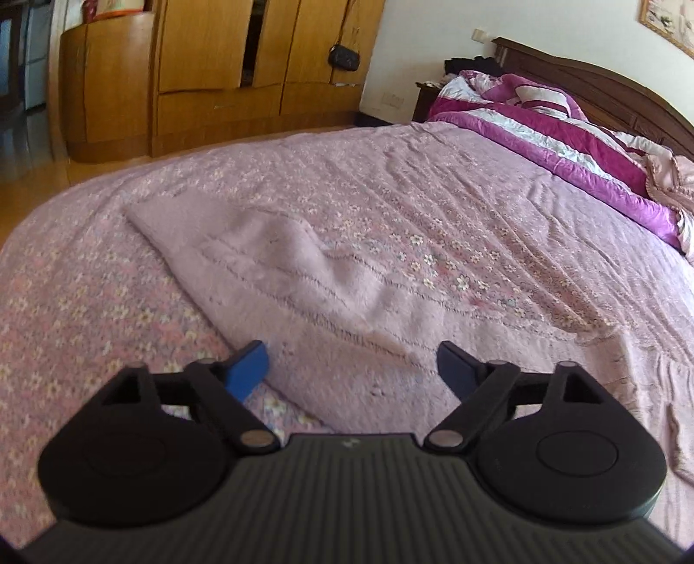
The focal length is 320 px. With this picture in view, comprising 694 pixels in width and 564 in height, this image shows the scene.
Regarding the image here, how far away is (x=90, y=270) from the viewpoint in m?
0.173

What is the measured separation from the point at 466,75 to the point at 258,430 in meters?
1.935

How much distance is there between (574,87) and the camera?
130.4 cm

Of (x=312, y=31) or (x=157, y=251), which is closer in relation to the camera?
(x=157, y=251)

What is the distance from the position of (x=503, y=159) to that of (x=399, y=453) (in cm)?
90.7

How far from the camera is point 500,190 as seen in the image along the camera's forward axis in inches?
20.66

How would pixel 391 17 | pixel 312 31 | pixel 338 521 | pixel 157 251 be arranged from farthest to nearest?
pixel 391 17
pixel 312 31
pixel 157 251
pixel 338 521

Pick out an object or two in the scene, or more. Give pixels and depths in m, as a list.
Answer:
- wooden wardrobe [195, 78]: 1.188 m
- hanging black bag [345, 59]: 1.812 m

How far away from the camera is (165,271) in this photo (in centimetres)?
19.2

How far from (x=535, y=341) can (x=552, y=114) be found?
1.505m

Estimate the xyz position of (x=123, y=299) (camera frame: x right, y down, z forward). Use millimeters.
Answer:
(-144, 20, 164)

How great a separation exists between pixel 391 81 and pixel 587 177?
5.552ft

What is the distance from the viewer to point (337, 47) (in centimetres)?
173.2

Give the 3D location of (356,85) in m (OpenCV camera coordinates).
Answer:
(0.028, -1.351, 2.133)

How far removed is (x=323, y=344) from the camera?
0.177m

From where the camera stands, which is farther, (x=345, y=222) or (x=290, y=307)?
(x=345, y=222)

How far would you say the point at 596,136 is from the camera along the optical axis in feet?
3.604

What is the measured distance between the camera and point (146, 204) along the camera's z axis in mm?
248
